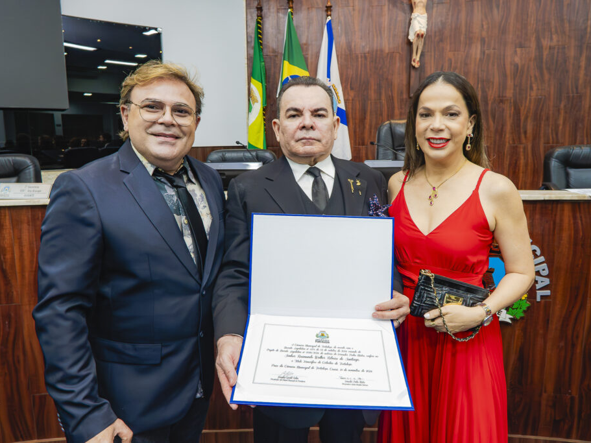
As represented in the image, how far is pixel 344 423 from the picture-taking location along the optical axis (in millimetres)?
1150

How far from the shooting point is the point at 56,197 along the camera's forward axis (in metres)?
0.98

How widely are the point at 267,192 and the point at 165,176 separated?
32cm

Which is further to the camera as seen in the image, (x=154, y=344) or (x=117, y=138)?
(x=117, y=138)

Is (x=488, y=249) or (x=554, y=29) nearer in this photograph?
(x=488, y=249)

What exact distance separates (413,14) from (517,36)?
1.36m

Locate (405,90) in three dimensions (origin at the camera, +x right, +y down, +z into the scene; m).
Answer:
(1.45, -1.73, 4.96)

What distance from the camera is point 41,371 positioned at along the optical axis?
1.83m

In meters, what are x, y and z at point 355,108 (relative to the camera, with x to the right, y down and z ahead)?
(0.81, -1.51, 5.05)

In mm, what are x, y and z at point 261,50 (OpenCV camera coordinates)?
(-422, -2147, 4728)

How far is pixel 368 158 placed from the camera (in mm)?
5091

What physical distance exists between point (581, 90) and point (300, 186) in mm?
5283

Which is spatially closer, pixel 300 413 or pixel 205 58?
pixel 300 413

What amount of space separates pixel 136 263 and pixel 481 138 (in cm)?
126

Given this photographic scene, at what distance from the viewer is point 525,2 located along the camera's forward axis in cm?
465

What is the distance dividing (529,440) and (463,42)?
454 cm

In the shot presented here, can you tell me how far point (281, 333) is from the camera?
102 cm

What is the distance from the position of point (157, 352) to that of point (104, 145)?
14.0 ft

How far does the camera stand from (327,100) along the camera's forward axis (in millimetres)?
1270

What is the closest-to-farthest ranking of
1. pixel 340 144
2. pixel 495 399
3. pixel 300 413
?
pixel 300 413, pixel 495 399, pixel 340 144

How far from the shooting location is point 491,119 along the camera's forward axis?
4.95m

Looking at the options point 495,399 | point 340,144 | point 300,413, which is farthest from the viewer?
point 340,144

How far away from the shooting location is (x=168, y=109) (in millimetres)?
1118
